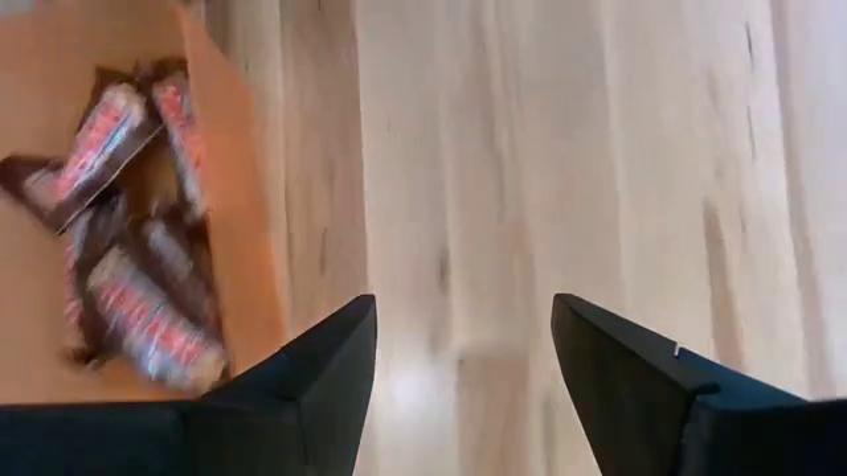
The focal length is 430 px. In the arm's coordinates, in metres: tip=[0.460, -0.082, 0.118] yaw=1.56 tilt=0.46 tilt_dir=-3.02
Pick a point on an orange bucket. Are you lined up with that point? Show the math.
Orange bucket: at (80, 79)
Going straight down, the gripper lands at: (466, 296)
Error right in the image: about -0.196 m
Error up in the image: about 0.109 m
Image right, in the arm's axes = (cos(yaw), sin(yaw)) = (cos(1.56), sin(1.56)) = (0.011, 1.000)
Image up, in the arm's axes = (-sin(yaw), cos(yaw)) = (-1.000, 0.011)
Move = error right * image right + error up * image up = -0.196 * (0.011, 1.000) + 0.109 * (-1.000, 0.011) = (-0.111, -0.195) m
New position = tip + move = (0.460, -0.082) + (-0.111, -0.195) = (0.349, -0.277) m
Length of the move = sqrt((-0.111)^2 + (-0.195)^2) = 0.224 m
Lined up (within 0.02 m)? 0.224 >= 0.02, so no
